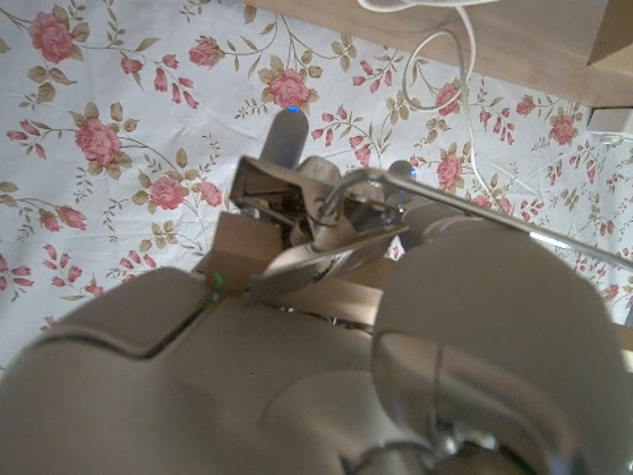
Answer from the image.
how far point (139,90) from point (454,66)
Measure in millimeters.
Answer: 513 millimeters
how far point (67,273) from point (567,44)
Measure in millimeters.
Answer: 742 millimeters
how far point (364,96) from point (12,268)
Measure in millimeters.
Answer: 598 millimeters
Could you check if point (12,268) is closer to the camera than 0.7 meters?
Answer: yep
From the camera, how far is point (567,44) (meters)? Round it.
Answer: 0.36 meters
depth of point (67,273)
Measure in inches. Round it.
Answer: 18 inches
